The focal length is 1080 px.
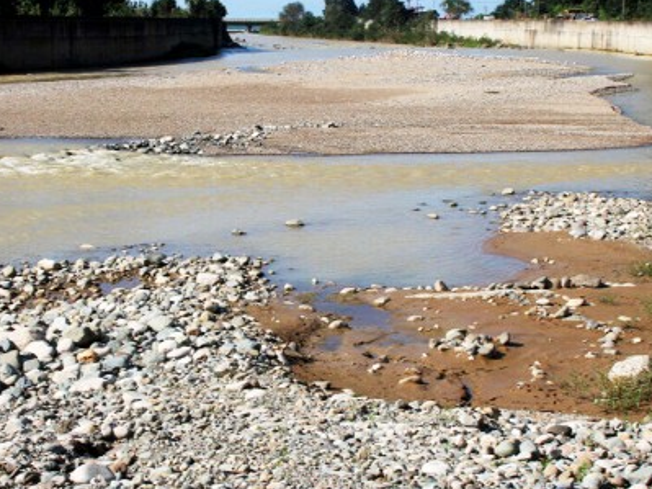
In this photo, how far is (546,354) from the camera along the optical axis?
10589mm

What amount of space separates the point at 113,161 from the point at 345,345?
1533 cm

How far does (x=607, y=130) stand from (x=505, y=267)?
60.1 ft

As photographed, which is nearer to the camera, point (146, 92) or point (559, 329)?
point (559, 329)

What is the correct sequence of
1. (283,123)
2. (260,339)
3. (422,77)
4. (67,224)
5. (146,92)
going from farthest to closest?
(422,77), (146,92), (283,123), (67,224), (260,339)

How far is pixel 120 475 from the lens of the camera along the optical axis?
753 cm

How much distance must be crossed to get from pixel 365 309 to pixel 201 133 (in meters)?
18.2

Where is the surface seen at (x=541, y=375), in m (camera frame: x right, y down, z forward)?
(1.99, 1.20, 9.98)

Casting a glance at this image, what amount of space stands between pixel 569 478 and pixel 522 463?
0.39 meters

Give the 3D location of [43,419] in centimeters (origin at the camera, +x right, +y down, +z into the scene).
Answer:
(-226, 139, 866)

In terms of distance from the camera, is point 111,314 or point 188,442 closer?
point 188,442

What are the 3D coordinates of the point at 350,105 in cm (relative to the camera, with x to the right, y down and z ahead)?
(88, -501, 3896)

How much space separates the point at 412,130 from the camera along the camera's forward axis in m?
31.4

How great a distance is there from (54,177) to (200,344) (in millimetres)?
13664

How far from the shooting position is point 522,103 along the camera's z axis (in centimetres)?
3921

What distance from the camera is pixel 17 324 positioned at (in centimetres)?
1158

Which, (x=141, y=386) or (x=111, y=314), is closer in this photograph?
(x=141, y=386)

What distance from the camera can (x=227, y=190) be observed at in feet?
70.7

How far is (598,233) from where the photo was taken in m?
16.1

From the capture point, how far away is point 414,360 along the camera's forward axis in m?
10.6

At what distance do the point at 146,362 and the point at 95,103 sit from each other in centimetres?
3055

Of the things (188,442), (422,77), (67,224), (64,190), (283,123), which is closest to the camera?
(188,442)

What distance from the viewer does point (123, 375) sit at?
31.8ft
